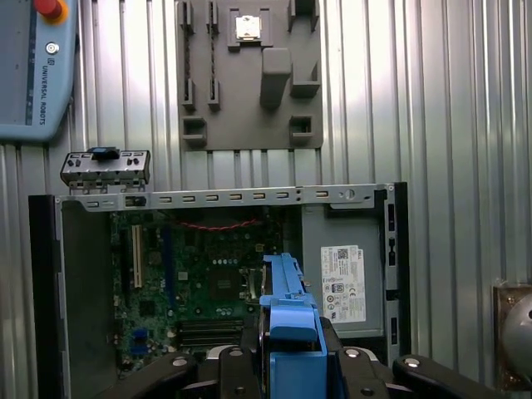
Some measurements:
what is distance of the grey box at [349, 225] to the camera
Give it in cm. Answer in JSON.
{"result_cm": 32.6}
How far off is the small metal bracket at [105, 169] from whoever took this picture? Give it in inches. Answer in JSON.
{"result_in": 13.5}
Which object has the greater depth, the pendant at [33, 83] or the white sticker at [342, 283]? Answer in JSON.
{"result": "pendant"}
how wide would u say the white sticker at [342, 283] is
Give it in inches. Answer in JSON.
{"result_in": 1.7}
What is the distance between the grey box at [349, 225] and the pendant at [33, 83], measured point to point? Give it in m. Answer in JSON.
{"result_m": 0.450}
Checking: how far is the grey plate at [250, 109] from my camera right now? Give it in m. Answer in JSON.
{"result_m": 0.471}
